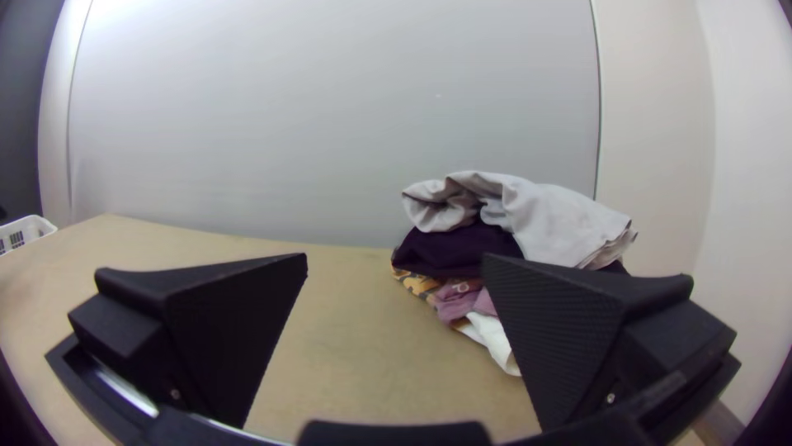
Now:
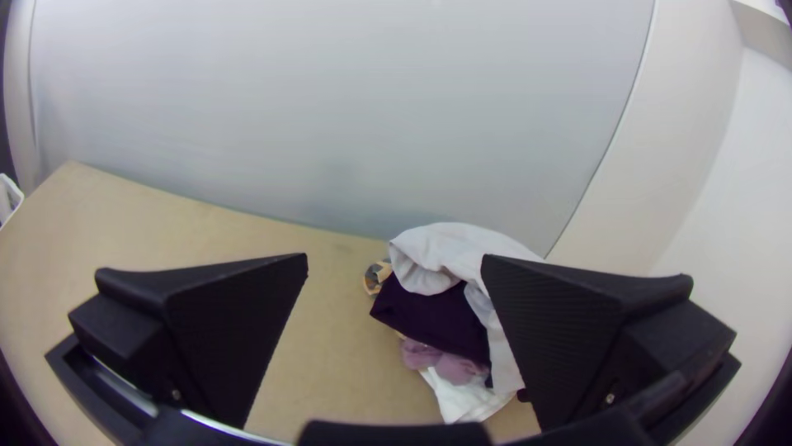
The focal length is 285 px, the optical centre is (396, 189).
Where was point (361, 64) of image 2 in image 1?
[362, 93]
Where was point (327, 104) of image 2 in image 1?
[340, 130]
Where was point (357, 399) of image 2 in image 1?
[387, 362]
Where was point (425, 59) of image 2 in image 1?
[411, 79]
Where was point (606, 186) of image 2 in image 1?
[614, 157]
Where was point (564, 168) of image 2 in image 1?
[567, 150]
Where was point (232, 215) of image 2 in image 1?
[262, 241]
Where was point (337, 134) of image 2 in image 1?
[352, 155]
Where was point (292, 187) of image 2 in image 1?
[318, 214]
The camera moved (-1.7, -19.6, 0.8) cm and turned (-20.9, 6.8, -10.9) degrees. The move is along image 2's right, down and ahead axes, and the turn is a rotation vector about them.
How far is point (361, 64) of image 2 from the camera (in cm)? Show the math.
Same point in image 1: (362, 93)
Lens distortion: too large to triangulate
Depth by eye: about 44.3 cm
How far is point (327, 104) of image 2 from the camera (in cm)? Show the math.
Same point in image 1: (340, 130)
Lens distortion: small
Without the rotation = (340, 130) rotated by (20.9, -6.8, 10.9) degrees = (317, -13)
Shift in y = -13 - 104 = -117 px
Pixels from centre = -13 - 189 = -202 px
Depth = (focal length * move down - pixels from centre * move ahead) / shift = (285 * (-19.6) - (-202) * 0.8) / (-117) = (-5586 - (-161.6)) / (-117) = -5424.4 / (-117) = 46.4 cm
